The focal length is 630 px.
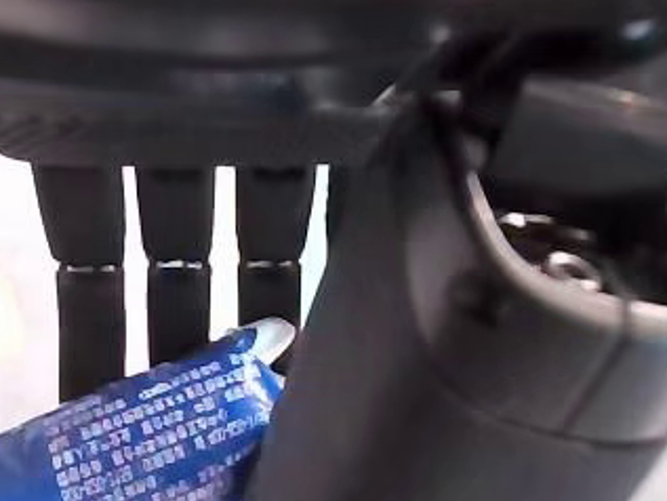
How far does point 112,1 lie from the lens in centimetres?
4.5

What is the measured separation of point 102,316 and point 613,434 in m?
0.107

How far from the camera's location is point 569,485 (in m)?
0.057

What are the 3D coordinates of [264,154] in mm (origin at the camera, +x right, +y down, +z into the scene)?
(-7, -10, 69)

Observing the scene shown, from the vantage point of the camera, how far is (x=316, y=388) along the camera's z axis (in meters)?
0.067

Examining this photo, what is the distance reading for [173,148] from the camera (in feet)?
0.223

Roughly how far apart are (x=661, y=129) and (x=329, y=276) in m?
0.030

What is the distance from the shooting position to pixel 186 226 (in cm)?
14.0

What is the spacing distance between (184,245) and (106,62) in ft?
0.323

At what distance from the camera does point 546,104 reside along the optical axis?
5.3 cm

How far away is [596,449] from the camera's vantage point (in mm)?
56

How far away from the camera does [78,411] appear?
104mm

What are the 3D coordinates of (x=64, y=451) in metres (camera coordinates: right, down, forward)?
(-0.045, 0.034, 0.099)

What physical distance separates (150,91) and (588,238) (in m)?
0.040

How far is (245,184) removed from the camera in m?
0.141

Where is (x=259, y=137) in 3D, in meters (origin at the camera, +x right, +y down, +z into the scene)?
(-0.007, -0.011, 0.064)

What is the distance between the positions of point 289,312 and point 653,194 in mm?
98

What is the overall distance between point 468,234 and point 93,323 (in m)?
0.103
